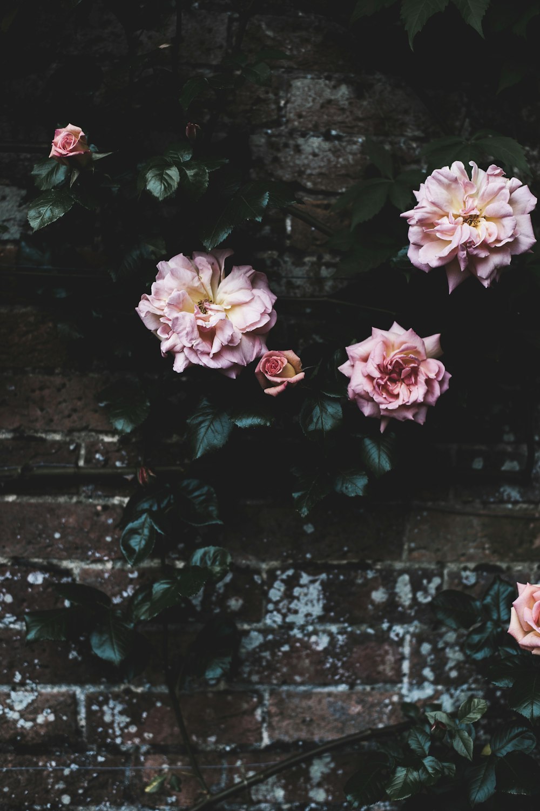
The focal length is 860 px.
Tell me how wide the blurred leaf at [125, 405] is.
4.3 cm

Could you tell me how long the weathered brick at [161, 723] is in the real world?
18.3 cm

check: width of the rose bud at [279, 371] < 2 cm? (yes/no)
no

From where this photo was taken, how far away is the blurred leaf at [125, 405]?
86.7 cm

